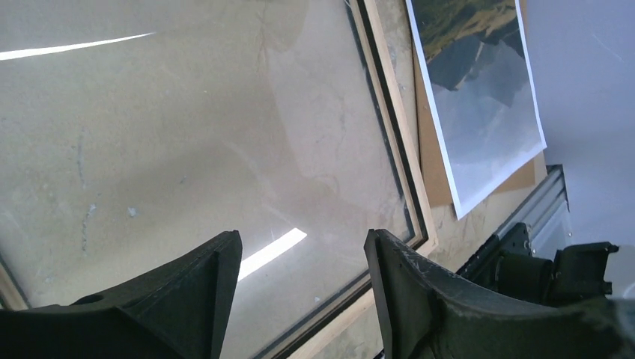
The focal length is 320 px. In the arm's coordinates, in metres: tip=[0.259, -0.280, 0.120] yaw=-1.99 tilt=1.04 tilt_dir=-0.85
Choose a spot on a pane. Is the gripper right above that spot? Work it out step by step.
Pane: at (190, 131)
Going straight down, the gripper lands at: (225, 224)
Error right in the picture ≈ -0.027 m
Error up in the picture ≈ 0.065 m
Picture right, in the arm's axes = (cos(yaw), sin(yaw)) = (cos(-1.99), sin(-1.99)) = (-0.407, -0.913)
Picture up, in the arm's axes = (-sin(yaw), cos(yaw)) = (0.913, -0.407)
Move = error right × picture right + error up × picture up = -0.027 × (-0.407, -0.913) + 0.065 × (0.913, -0.407) = (0.070, -0.002) m
New position = tip + move = (0.259, -0.280) + (0.070, -0.002) = (0.329, -0.282) m
Distance to move = √(0.070² + (-0.002)²) = 0.070 m
Lined up (within 0.02 m)? 0.070 ≥ 0.02, so no
